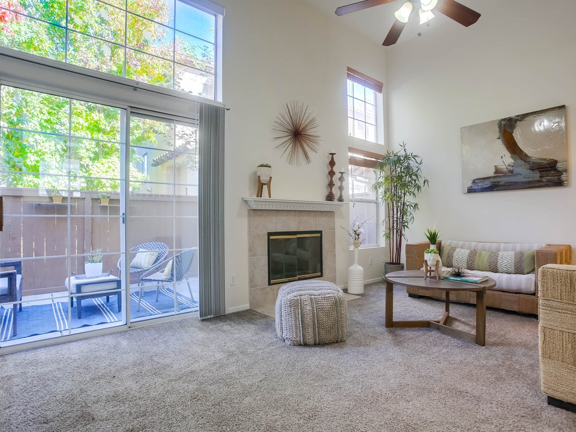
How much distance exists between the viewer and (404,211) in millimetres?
4852

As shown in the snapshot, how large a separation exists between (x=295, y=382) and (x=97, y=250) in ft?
7.15

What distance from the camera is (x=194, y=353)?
2441 mm

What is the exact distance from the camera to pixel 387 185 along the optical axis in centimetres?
493

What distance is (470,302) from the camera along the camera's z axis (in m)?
3.64

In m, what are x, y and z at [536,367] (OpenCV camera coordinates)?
(1.67, 1.02, 2.07)

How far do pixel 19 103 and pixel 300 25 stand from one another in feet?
10.9

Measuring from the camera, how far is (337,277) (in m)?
4.55

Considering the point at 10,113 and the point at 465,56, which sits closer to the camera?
the point at 10,113

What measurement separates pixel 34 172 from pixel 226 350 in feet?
7.03

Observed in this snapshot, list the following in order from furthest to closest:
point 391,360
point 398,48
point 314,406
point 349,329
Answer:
1. point 398,48
2. point 349,329
3. point 391,360
4. point 314,406

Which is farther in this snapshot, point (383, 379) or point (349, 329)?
point (349, 329)

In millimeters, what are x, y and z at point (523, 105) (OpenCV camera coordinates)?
(3005, -1413, 3932)

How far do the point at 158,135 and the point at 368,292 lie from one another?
331 cm

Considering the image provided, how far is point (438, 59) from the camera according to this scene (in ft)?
15.8

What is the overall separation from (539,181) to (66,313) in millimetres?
5321

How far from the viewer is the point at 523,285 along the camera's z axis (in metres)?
3.29

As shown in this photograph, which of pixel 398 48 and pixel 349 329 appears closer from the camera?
pixel 349 329

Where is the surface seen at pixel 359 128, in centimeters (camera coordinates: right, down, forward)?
(122, -147, 528)

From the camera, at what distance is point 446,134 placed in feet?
15.4

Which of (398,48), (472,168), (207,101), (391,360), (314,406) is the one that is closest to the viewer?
(314,406)

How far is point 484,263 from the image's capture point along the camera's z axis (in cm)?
387

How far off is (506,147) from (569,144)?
0.63 meters
